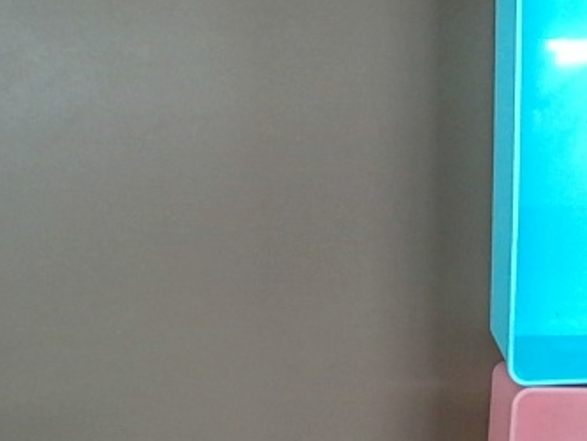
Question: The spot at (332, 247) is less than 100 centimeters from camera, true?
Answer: yep

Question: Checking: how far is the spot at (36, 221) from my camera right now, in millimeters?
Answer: roughly 589 millimeters

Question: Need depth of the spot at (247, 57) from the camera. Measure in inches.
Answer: roughly 22.4 inches

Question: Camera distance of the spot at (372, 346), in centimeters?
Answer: roughly 58.2 centimeters

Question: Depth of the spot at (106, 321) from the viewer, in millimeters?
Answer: roughly 593 millimeters

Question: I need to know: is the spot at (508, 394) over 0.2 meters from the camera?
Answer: yep

